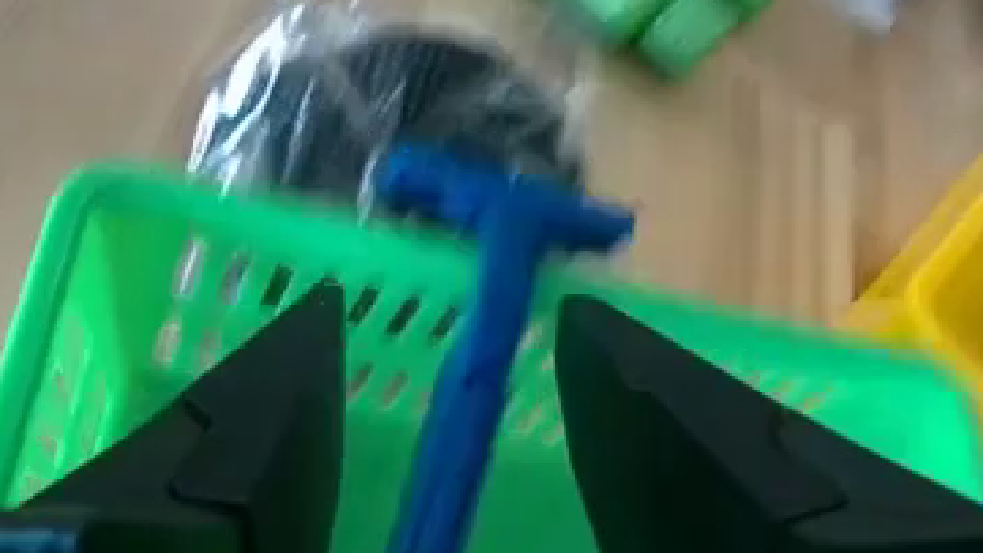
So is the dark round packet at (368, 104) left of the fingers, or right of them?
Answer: Left
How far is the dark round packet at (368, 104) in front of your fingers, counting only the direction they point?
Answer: ~10.4 cm
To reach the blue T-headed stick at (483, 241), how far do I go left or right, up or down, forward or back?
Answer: Right: 0.7 cm, then up: 0.2 cm, then forward: 2.8 cm
